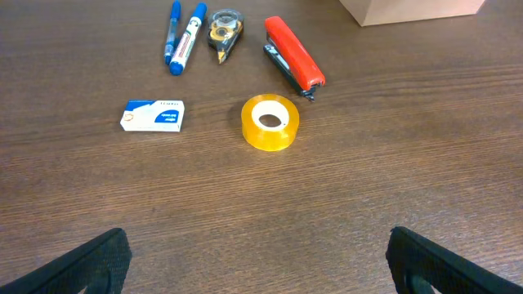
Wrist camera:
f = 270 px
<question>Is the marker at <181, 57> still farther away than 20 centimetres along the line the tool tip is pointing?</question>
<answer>yes</answer>
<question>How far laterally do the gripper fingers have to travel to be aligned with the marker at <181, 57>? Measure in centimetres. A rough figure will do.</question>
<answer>About 9 centimetres left.</answer>
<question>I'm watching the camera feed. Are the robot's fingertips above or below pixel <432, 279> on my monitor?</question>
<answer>In the camera image, the robot's fingertips are above pixel <432, 279>.</answer>
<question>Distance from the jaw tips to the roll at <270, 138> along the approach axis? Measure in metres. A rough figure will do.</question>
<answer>Approx. 0.14 metres.</answer>
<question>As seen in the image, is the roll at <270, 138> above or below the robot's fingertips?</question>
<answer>In the image, the roll at <270, 138> is above the robot's fingertips.</answer>
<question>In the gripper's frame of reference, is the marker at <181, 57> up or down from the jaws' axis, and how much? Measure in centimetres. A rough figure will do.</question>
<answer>Move 3 centimetres up.</answer>
